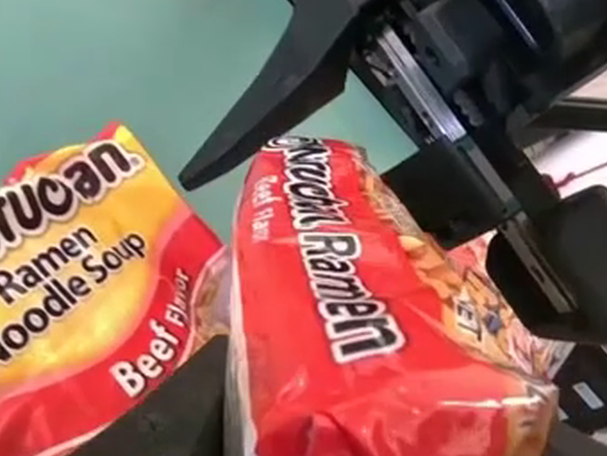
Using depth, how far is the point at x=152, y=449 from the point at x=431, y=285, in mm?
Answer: approx. 42 millimetres
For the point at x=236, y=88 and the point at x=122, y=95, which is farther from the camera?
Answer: the point at x=236, y=88
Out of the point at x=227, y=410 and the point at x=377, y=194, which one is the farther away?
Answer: the point at x=377, y=194
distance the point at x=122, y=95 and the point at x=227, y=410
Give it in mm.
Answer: approx. 193 millimetres
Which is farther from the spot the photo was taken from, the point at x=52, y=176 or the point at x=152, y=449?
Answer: the point at x=52, y=176
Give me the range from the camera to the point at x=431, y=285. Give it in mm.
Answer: approx. 80 millimetres
